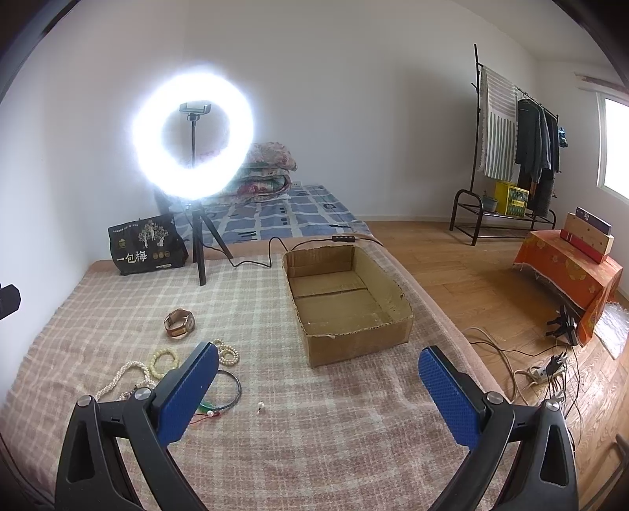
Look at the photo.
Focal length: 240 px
**If a gripper is opened to exactly fit the cardboard box @ [352, 311] and then used on the brown leather watch, would the opening be too narrow or too wide?**
too wide

**Counting pixel columns from the left edge, does the brown leather watch come before the middle column?**
yes

**Suppose the length of the brown leather watch minus the length of the cardboard box @ [352, 311] came out below zero. Must something have gone wrong?**
no

**Would pulling the brown leather watch to the left bring it closer to the centre of the photo?**
no

